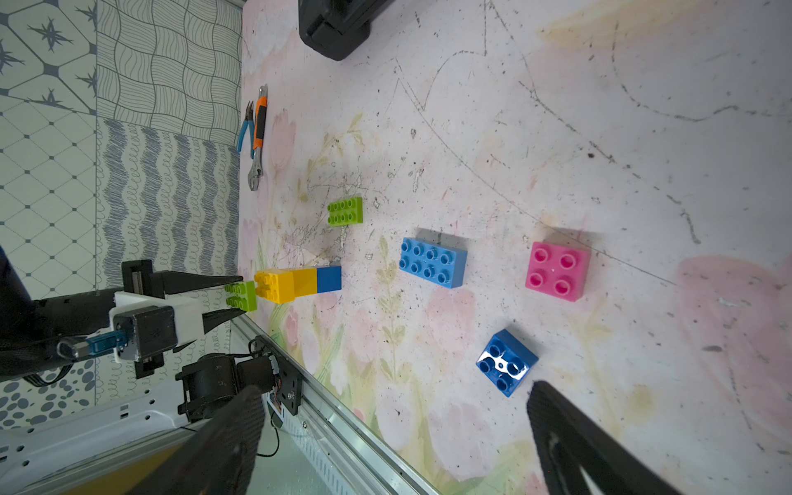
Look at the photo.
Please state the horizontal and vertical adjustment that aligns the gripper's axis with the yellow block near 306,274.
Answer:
0.112 m left, 0.104 m down
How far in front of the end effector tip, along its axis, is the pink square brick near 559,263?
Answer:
~0.096 m
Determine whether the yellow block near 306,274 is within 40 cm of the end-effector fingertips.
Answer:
yes
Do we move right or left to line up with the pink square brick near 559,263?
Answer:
right
